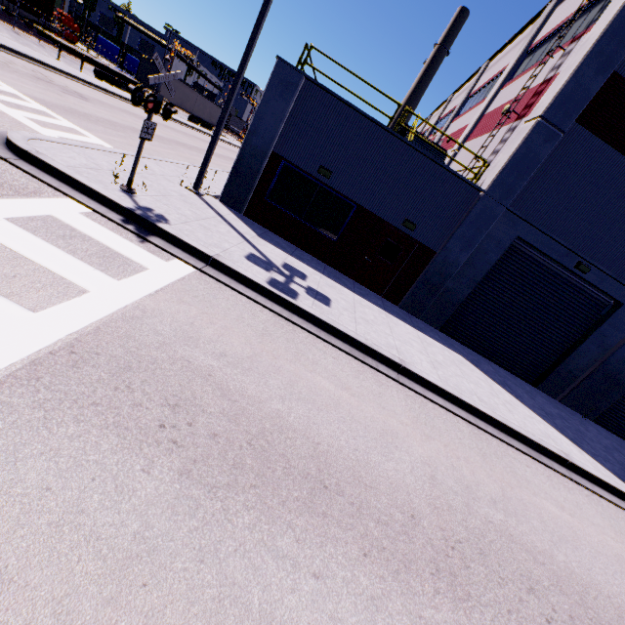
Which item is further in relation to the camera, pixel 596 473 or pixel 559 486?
pixel 596 473

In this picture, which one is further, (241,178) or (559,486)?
(241,178)

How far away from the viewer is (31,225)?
4.92 meters

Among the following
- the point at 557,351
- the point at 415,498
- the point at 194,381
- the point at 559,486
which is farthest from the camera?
the point at 557,351

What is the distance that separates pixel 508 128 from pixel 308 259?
9490 millimetres

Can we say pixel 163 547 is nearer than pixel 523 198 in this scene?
Yes

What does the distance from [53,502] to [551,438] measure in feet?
35.0

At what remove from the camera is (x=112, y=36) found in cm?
7250

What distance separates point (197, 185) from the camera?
10.7 metres

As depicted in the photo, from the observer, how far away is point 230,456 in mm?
3336

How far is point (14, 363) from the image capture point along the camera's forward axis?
2.97 m

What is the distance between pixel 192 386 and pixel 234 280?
3.47 meters

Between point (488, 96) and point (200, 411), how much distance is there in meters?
21.1

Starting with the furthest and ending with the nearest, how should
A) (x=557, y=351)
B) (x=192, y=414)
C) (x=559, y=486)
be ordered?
(x=557, y=351), (x=559, y=486), (x=192, y=414)

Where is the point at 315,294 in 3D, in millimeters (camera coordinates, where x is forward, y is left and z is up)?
(8414, -92, 486)

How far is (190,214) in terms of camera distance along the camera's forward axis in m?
8.59

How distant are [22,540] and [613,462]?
14094mm

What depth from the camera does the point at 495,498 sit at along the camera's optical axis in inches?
207

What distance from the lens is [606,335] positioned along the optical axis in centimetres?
1212

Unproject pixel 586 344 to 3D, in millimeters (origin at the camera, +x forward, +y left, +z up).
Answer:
(12328, -10806, -1252)

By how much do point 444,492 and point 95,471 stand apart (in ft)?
14.9

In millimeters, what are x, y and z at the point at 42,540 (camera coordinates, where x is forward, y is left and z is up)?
(2086, 1802, -1522)

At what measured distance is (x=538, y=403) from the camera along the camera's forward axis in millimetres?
11062
